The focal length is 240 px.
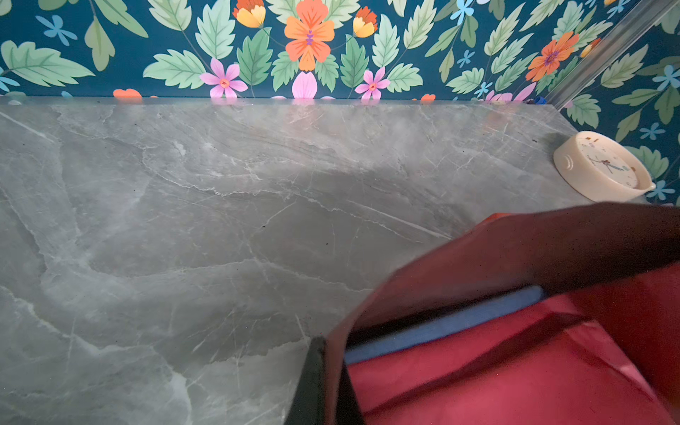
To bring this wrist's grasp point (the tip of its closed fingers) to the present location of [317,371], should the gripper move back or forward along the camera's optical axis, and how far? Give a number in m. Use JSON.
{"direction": "back", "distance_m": 0.021}

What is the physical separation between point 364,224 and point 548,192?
32.8 centimetres

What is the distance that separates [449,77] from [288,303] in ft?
1.563

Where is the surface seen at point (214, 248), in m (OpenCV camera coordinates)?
(-0.112, 0.032, 0.238)

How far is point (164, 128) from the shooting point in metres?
0.300

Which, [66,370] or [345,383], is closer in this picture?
[345,383]

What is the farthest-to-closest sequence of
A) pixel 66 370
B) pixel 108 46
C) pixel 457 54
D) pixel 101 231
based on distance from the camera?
pixel 457 54 → pixel 108 46 → pixel 101 231 → pixel 66 370

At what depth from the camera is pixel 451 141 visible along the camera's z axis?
397 mm

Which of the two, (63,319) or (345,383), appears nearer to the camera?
(345,383)

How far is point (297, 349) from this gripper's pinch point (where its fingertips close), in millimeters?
131

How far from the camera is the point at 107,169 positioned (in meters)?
0.258

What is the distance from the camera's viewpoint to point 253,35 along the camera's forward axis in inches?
12.58

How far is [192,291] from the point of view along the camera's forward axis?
0.706ft

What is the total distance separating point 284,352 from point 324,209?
14.5cm

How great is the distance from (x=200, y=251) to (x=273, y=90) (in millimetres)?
270

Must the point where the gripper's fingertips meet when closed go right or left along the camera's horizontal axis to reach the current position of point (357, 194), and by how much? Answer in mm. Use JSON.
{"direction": "right", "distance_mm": 40}

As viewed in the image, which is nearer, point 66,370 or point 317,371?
point 317,371

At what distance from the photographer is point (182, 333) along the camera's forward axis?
199 millimetres

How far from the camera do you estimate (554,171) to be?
0.410m

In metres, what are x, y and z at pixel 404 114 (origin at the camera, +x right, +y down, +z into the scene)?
(0.135, -0.162, 0.409)

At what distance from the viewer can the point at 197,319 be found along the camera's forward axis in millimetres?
205

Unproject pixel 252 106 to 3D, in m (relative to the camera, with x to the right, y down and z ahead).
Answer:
(-0.108, -0.148, 0.349)

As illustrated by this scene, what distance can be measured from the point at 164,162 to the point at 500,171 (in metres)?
0.482

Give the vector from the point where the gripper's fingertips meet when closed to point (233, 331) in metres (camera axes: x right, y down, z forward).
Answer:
(-0.080, 0.044, 0.112)

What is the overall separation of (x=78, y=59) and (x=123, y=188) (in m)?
0.182

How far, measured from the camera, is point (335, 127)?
36.0 centimetres

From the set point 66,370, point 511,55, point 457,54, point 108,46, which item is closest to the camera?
point 66,370
